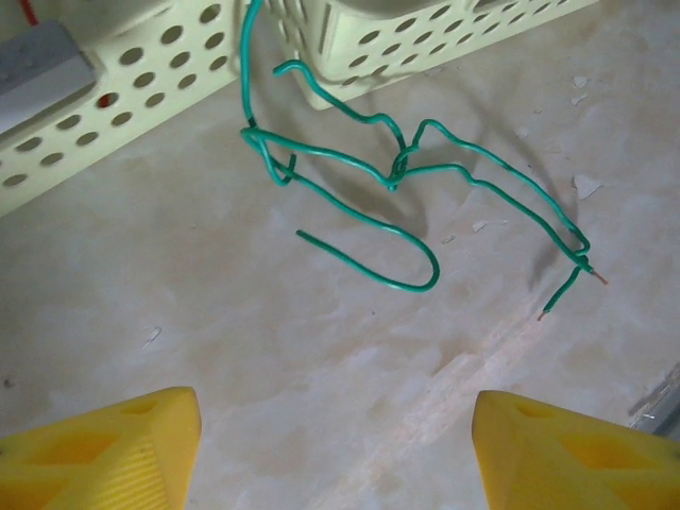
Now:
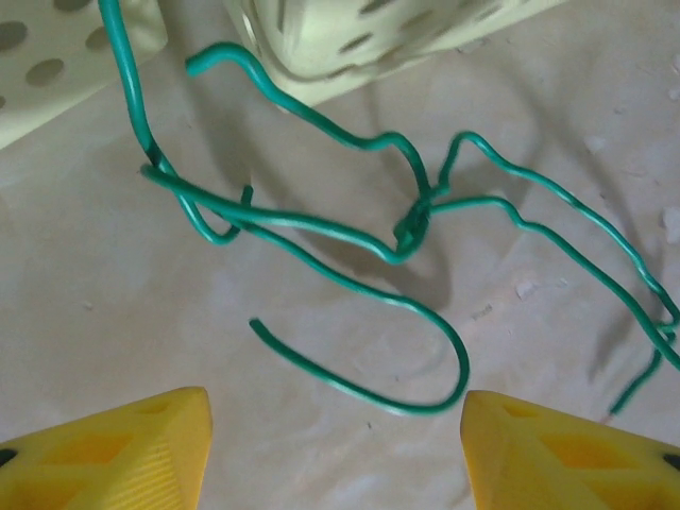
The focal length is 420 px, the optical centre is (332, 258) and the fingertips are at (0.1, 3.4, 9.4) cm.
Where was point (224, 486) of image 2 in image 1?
[277, 347]
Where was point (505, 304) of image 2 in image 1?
[464, 235]
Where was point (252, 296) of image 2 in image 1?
[295, 223]
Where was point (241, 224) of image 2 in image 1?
[292, 175]
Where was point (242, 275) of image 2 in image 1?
[289, 210]
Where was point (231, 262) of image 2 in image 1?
[282, 202]
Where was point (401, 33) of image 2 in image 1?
[385, 56]
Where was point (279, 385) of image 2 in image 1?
[313, 282]
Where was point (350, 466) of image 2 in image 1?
[360, 340]
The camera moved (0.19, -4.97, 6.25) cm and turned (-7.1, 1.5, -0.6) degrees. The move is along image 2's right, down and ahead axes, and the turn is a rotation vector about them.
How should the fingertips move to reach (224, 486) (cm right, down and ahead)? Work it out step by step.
Match in image 1: (277, 347)
Lens distortion: small
Without the rotation = (277, 347) rotated by (7.1, -1.5, 0.6) degrees = (266, 293)
Shift in y = 293 - 486 = -193 px
Pixels from centre = 293 - 258 = 35 px
Depth = (focal length * move down - pixels from centre * move ahead) / shift = (420 * (-4.97) - 35 * 6.25) / (-193) = (-2087.4 - 218.75) / (-193) = -2306.15 / (-193) = 11.9 cm
Right of the camera = (x - centre x) * depth / focal length = (224 - 332) * 11.9 / 420 = -3.1 cm
Down from the camera = (y - centre y) * depth / focal length = (486 - 258) * 11.9 / 420 = 6.5 cm
Offset = (right, down, depth) - fingertips = (-3.1, 6.5, 11.9) - (0.1, 3.4, 9.4) = (-3.2, 3.1, 2.5) cm
Between the fingers? no
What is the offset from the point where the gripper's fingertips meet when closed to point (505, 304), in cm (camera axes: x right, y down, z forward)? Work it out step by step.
Match in image 1: (464, 235)
Lens distortion: small
Without the rotation = (464, 235) rotated by (7.1, -1.5, 0.6) degrees = (454, 184)
Shift in y = 184 - 304 = -120 px
Pixels from centre = 184 - 258 = -74 px
Depth = (focal length * move down - pixels from centre * move ahead) / shift = (420 * (-4.97) - (-74) * 6.25) / (-120) = (-2087.4 - (-462.5)) / (-120) = -1624.9 / (-120) = 13.5 cm
Right of the camera = (x - centre x) * depth / focal length = (505 - 332) * 13.5 / 420 = 5.6 cm
Down from the camera = (y - centre y) * depth / focal length = (304 - 258) * 13.5 / 420 = 1.5 cm
Offset = (right, down, depth) - fingertips = (5.6, 1.5, 13.5) - (0.1, 3.4, 9.4) = (5.5, -1.9, 4.1) cm
Between the fingers? no
